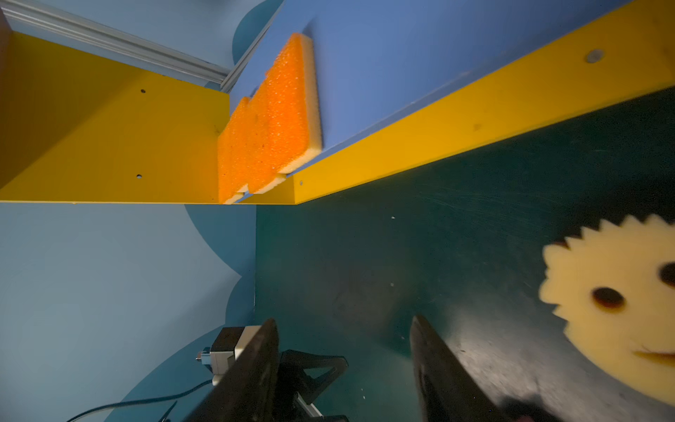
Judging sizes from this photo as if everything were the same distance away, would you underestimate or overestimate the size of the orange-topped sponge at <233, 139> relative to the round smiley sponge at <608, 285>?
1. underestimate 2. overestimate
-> 1.
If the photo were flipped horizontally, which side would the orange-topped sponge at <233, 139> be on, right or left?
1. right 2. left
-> 1.
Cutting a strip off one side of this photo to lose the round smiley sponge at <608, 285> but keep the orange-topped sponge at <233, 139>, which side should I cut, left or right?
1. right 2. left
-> 1.
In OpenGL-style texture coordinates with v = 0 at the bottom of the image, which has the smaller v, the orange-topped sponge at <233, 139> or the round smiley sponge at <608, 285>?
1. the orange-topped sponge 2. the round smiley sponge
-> 2.
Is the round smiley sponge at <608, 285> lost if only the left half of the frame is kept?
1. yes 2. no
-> 1.
